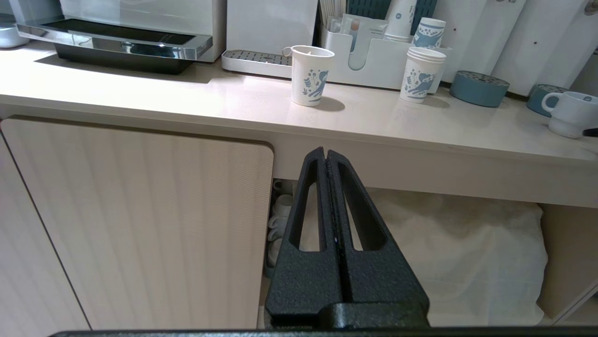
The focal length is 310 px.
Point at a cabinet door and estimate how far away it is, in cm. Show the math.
Location: (140, 220)
Endpoints: (43, 221), (262, 245)
Apparent size = √((262 - 43)² + (245 - 221)²) = 220 px
Real size ≈ 40.2 cm
Depth = focal length · real size / apparent size = 310 · 40.2 / 220 = 56.6 cm
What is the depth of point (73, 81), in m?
0.504
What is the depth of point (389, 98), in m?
0.653
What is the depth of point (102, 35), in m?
0.565
